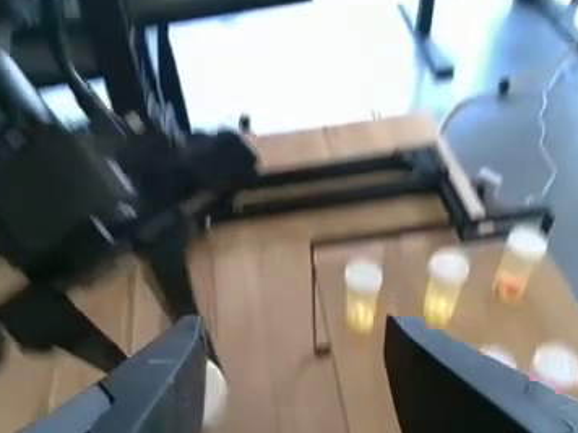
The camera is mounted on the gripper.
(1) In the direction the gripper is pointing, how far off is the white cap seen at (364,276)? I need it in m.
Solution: 0.244 meters.
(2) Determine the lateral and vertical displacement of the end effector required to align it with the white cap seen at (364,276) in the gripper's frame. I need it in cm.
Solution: Right: 6.6 centimeters; down: 9.6 centimeters.
